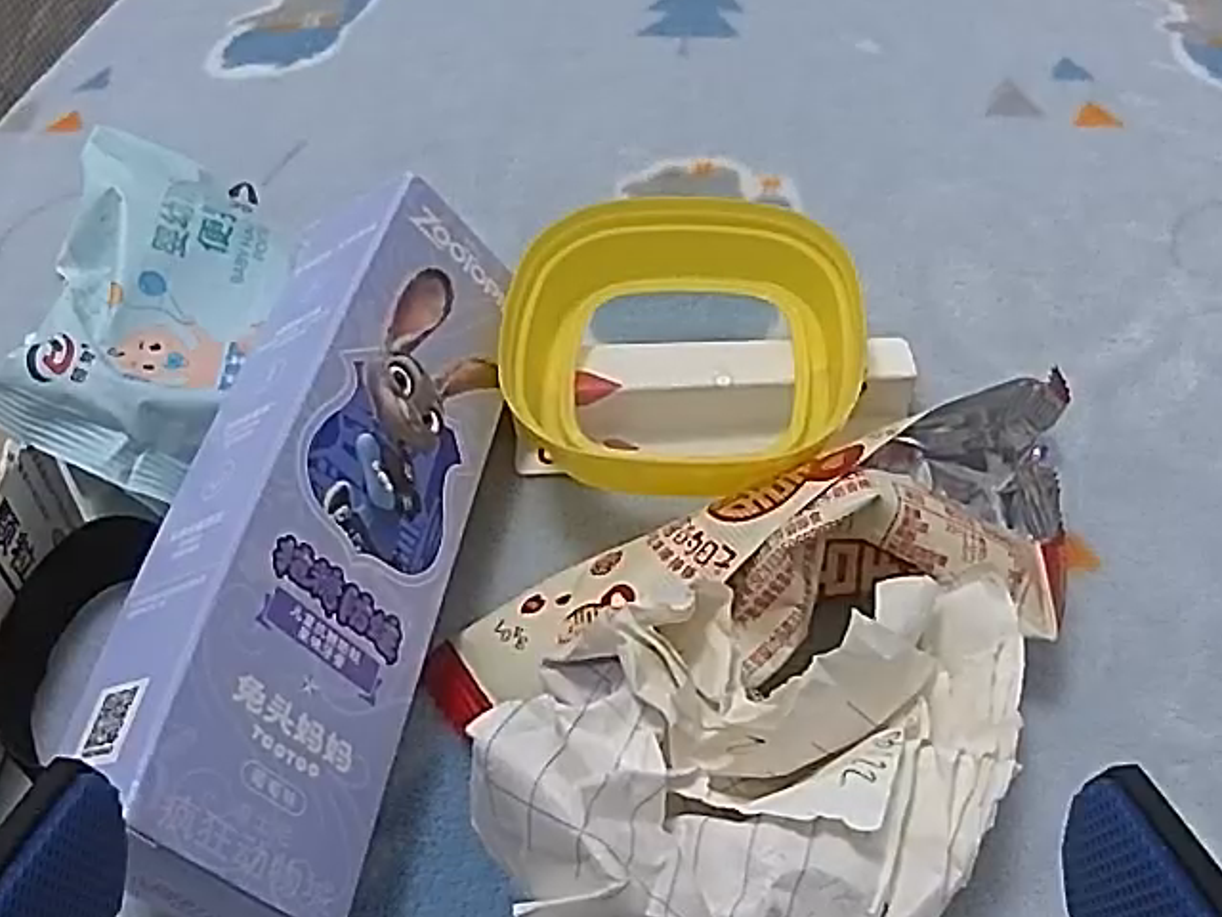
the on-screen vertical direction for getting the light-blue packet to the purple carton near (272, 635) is down
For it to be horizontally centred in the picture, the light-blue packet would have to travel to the right.
